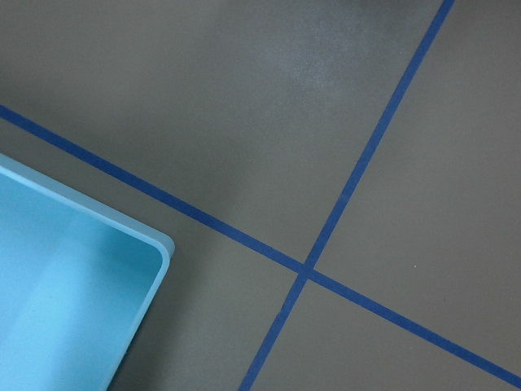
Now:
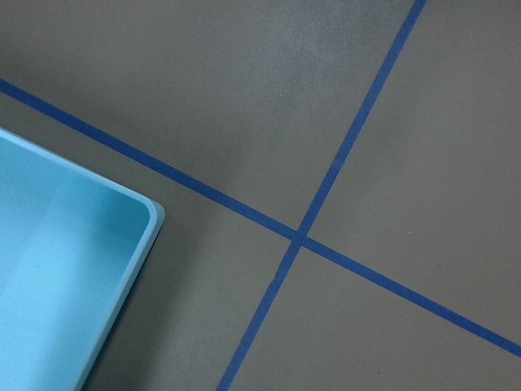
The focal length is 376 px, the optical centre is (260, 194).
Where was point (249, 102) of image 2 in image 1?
[258, 137]
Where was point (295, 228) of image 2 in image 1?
[302, 261]
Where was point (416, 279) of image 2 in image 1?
[421, 313]
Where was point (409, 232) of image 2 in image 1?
[415, 266]
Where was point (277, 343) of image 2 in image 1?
[282, 374]
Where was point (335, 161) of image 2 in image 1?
[342, 196]
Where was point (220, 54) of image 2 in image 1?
[230, 91]
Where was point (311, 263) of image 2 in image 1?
[317, 296]
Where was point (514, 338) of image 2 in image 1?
[519, 372]
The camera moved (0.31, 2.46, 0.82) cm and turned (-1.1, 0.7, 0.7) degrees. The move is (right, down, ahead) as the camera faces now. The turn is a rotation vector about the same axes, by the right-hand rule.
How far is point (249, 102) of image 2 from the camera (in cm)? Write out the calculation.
In image 1: (258, 137)
Lens distortion: small
Without the rotation = (258, 137) rotated by (1.1, -0.7, -0.7) degrees = (253, 130)
Parallax in y = 130 − 102 = 28 px
Pixels from centre = 130 − 194 = -64 px
Depth = (focal length × move down − pixels from centre × move ahead) / parallax = (376 × 2.46 − (-64) × 0.82) / 28 = (924.96 − (-52.48)) / 28 = 977.44 / 28 = 34.9 cm
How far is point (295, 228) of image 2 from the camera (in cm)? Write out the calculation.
In image 1: (302, 261)
Lens distortion: small
Without the rotation = (302, 261) rotated by (1.1, -0.7, -0.7) degrees = (298, 253)
Parallax in y = 253 − 228 = 25 px
Pixels from centre = 253 − 194 = 59 px
Depth = (focal length × move down − pixels from centre × move ahead) / parallax = (376 × 2.46 − 59 × 0.82) / 25 = (924.96 − 48.38) / 25 = 876.58 / 25 = 35.1 cm
